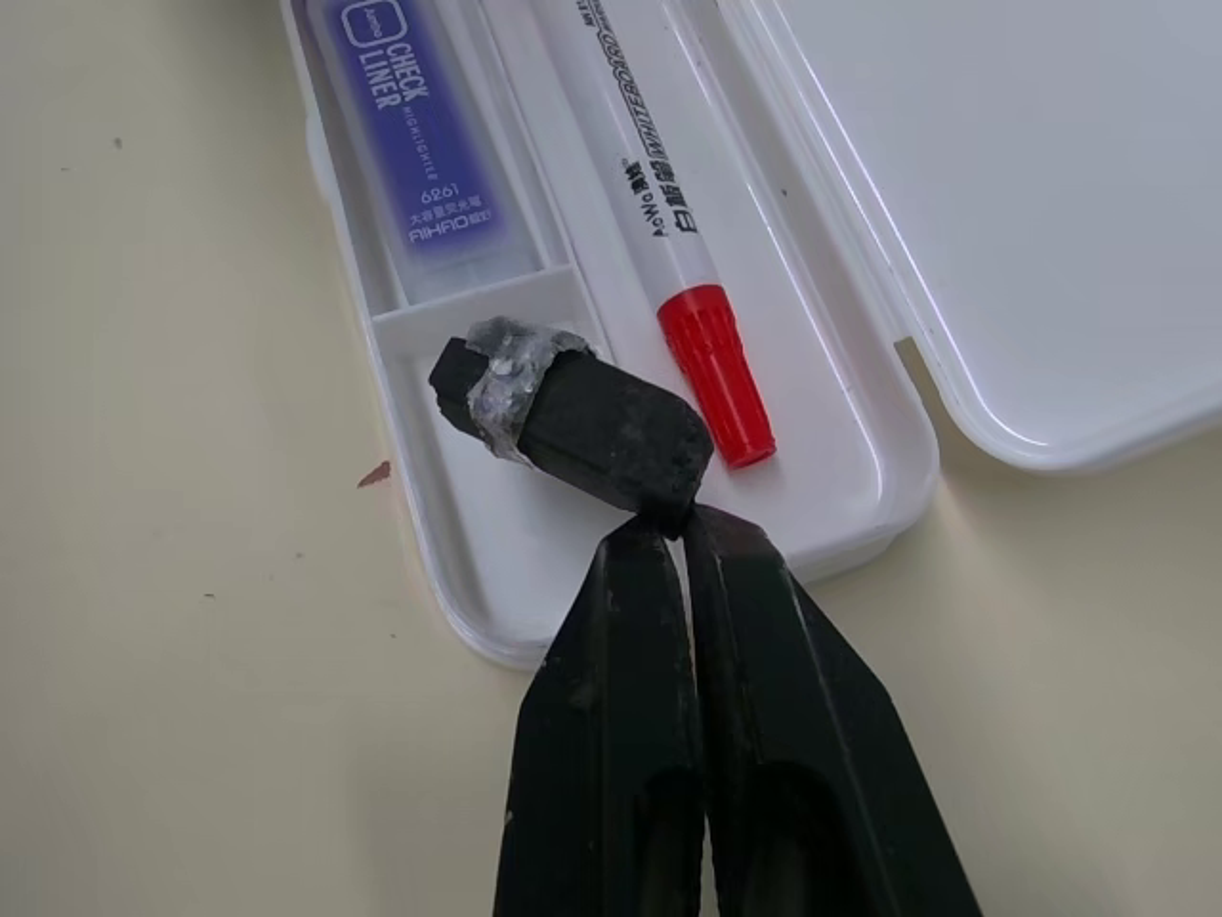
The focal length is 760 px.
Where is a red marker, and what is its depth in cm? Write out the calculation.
Position in the image: (625, 144)
Opposite edges: (626, 239), (692, 212)
Span in pixels = sqrt((692 - 626)^2 + (239 - 212)^2) = 71 px
Real span: about 1.3 cm
Depth = focal length * real span / span in pixels = 760 * 1.3 / 71 = 13.9 cm
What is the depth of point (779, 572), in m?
0.078
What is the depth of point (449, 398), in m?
0.100
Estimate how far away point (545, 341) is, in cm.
9.8
